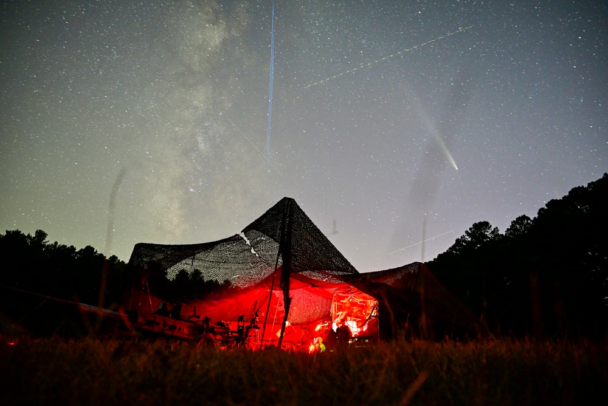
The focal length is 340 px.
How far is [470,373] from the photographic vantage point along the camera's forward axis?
8.91 ft

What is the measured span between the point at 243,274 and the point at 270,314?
13.9ft

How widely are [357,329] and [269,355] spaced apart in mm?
9287

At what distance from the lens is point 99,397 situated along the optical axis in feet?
7.41

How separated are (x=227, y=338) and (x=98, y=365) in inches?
182

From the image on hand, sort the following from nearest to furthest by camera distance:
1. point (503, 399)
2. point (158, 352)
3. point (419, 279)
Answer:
point (503, 399) → point (158, 352) → point (419, 279)

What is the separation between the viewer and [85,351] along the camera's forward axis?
3863 millimetres

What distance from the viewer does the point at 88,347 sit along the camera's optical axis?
3.95 metres

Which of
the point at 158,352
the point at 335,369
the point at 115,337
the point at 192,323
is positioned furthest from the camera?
the point at 192,323

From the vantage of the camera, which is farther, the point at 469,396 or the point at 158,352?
the point at 158,352

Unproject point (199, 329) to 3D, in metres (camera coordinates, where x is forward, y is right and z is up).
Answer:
(7.47, -2.31, -2.79)

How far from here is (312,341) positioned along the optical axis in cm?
1195

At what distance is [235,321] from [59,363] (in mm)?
11247

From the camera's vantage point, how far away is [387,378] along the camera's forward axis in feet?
8.41

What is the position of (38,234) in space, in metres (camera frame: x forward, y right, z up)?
(48.47, -38.27, -4.46)

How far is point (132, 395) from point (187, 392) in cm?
37

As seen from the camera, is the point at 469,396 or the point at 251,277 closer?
the point at 469,396

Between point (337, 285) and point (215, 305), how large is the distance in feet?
15.5

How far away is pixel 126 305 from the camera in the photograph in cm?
920

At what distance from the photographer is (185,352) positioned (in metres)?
3.36

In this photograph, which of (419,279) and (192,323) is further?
(419,279)

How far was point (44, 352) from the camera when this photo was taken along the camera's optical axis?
363cm

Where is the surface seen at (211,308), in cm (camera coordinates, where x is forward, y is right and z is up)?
(1253, -345, -391)
